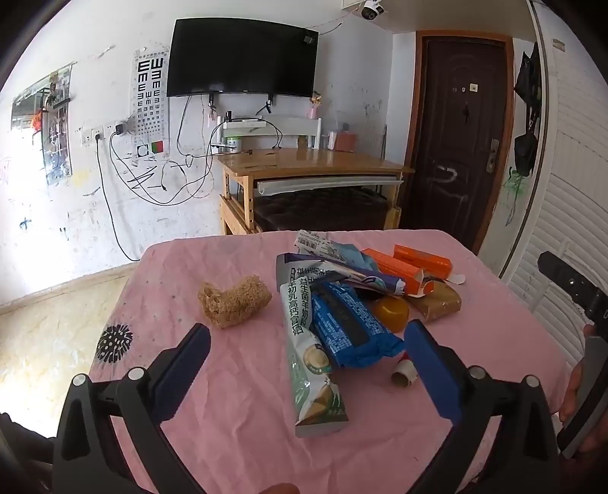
Input: Could you estimate how far point (252, 426) is from the camera? A rough figure will do.
Output: About 13 cm.
Input: Estimate the camera's range to point (299, 170). A rough figure will do.
Output: About 97 cm.
Input: i need the depth for point (492, 203)
A rough figure will do.
Output: About 122 cm.
Input: What's the camera depth reading for point (324, 337)? A rough figure will do.
Output: About 17 cm.
Input: Which object, point (293, 247) or point (468, 174), has more distance to the camera?
Output: Point (468, 174).
Input: At what distance from the camera does point (192, 432) appear? A rough figure will do.
Output: About 12 cm.
Input: Not the pixel distance, the real one: how far is point (293, 247) from point (299, 170)? A rough figure will do.
Output: About 73 cm.
